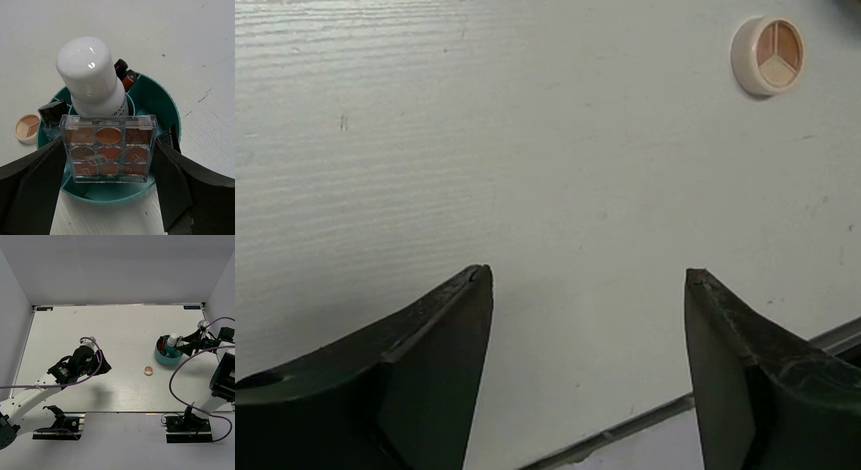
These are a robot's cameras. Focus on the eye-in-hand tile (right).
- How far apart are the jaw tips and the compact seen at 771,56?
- 0.259 m
